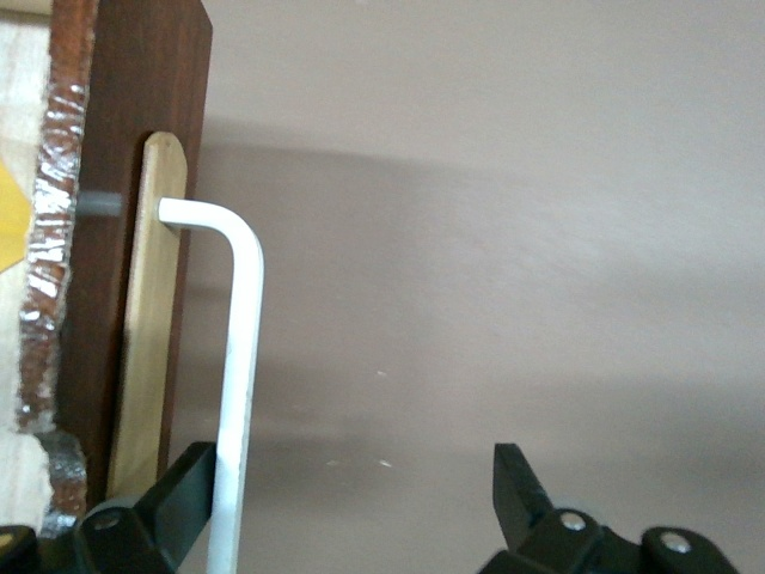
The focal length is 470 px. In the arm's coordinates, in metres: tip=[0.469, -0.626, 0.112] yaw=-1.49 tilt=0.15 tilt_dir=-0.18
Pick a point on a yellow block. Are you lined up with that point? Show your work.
Yellow block: pixel (13, 221)
Spot straight below the gripper: (362, 406)
Offset right in the picture: about -0.134 m
Offset up in the picture: about 0.093 m
Picture right, in the arm's axes = (cos(yaw), sin(yaw)) = (cos(-1.49), sin(-1.49)) = (0.081, -0.997)
Picture up, in the arm's axes = (-sin(yaw), cos(yaw)) = (0.997, 0.081)
Move = offset right * picture right + offset up * picture up = -0.134 * (0.081, -0.997) + 0.093 * (0.997, 0.081) = (0.082, 0.141) m
New position = tip + move = (0.469, -0.626) + (0.082, 0.141) = (0.551, -0.485) m
Length of the move = sqrt(0.082^2 + 0.141^2) = 0.163 m
Lined up (within 0.02 m)? 0.163 >= 0.02, so no
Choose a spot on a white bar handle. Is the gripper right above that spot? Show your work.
White bar handle: pixel (239, 347)
Spot straight below the gripper: (362, 406)
Offset right in the picture: about -0.033 m
Offset up in the picture: about 0.045 m
Picture right, in the arm's axes = (cos(yaw), sin(yaw)) = (cos(-1.49), sin(-1.49)) = (0.081, -0.997)
Picture up, in the arm's axes = (-sin(yaw), cos(yaw)) = (0.997, 0.081)
Move = offset right * picture right + offset up * picture up = -0.033 * (0.081, -0.997) + 0.045 * (0.997, 0.081) = (0.042, 0.037) m
New position = tip + move = (0.469, -0.626) + (0.042, 0.037) = (0.511, -0.589) m
Length of the move = sqrt(0.042^2 + 0.037^2) = 0.056 m
Lined up (within 0.02 m)? 0.056 >= 0.02, so no
